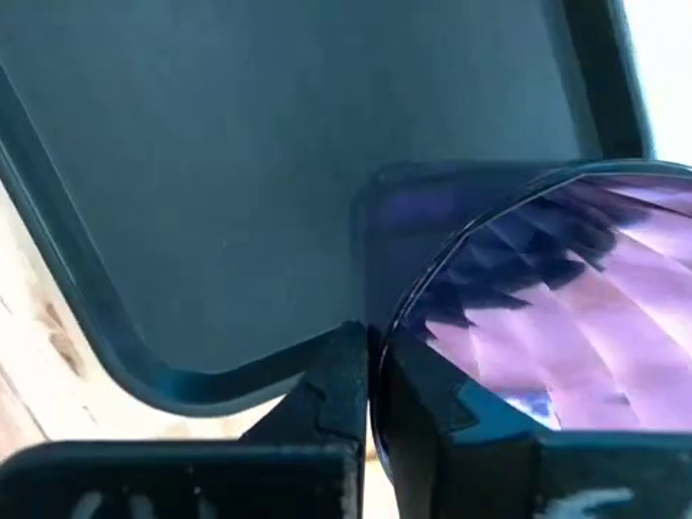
If I'm looking through this camera, how far away is the surface at (629,265) in cm? 10.6 centimeters
depth of the surface at (126,166)
In cm, please. 27.3 centimeters
For this image, determine the depth of the surface at (247,45). In cm, please. 26.7 centimeters
What distance separates the surface at (26,234) from the camera in cm? 27.6 centimeters
Is the camera more than 4.4 centimeters away from the surface at (646,330)? (yes/no) yes
Give the depth of the surface at (290,414) relative to the camera. In cm, please. 6.3 centimeters
Estimate how far from the lens the surface at (684,423) is. In cm, please. 9.7 centimeters
Estimate, in the real 3D scene, the distance from the surface at (684,423) to the surface at (126,166). In cm, please. 28.1 centimeters
